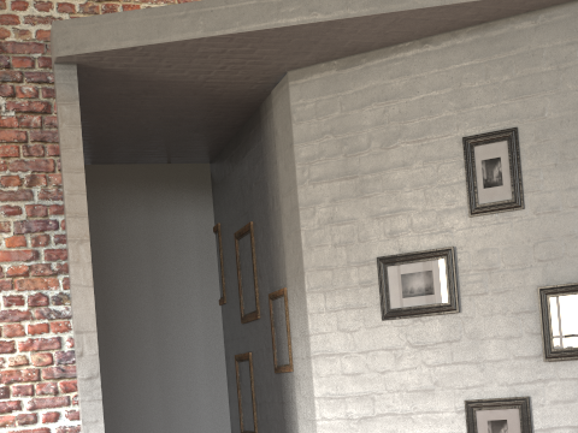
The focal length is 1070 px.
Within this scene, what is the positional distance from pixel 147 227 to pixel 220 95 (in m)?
1.88

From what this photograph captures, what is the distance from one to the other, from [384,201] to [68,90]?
5.25ft

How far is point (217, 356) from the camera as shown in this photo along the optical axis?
25.2 feet

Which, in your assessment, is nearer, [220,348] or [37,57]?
[37,57]

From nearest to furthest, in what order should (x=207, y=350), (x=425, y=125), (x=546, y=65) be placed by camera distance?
1. (x=546, y=65)
2. (x=425, y=125)
3. (x=207, y=350)

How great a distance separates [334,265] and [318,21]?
4.00 feet

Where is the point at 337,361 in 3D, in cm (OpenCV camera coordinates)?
(24, 73, 537)

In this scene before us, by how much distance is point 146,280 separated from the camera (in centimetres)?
765

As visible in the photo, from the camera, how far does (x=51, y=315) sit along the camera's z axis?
207 inches

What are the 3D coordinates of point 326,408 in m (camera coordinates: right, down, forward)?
(0.19, 0.97, 5.38)

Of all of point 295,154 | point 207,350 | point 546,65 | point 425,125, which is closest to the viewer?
point 546,65

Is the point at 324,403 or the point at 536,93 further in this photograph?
the point at 324,403

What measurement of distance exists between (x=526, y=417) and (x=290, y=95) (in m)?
2.08

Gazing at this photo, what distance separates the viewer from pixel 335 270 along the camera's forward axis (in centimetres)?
542

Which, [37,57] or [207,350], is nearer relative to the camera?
[37,57]

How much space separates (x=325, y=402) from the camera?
5.38m

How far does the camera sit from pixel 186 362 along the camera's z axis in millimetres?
7618

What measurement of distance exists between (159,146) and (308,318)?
223cm

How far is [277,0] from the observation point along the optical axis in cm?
501

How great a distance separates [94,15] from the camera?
557cm

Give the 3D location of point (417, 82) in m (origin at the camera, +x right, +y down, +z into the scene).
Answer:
(0.62, -0.65, 5.24)

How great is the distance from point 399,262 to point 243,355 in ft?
6.96

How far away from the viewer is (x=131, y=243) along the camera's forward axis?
7666 mm
